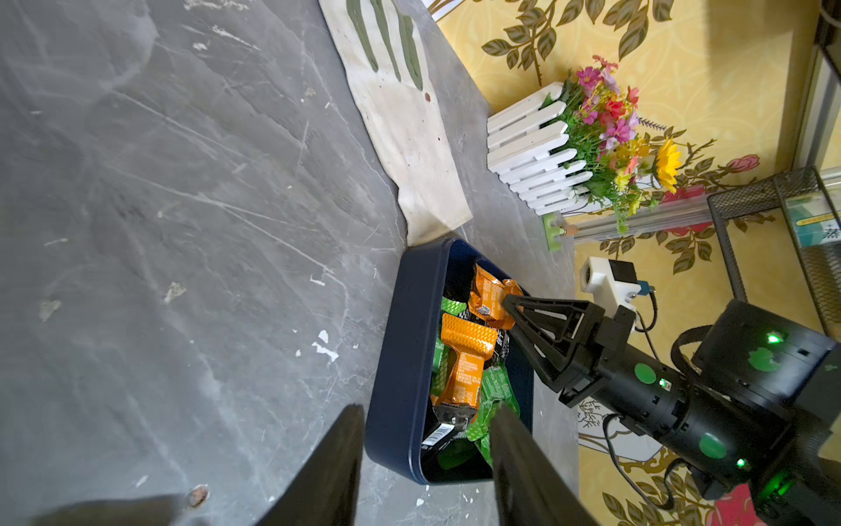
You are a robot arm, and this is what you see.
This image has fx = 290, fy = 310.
Please check if the fingers are aligned to the navy storage box located at 436,265 within 1.7 cm. Write 1 for yes and 0 for no.
0
i need the depth for the navy storage box located at 436,265
[centimetres]
25.3 cm
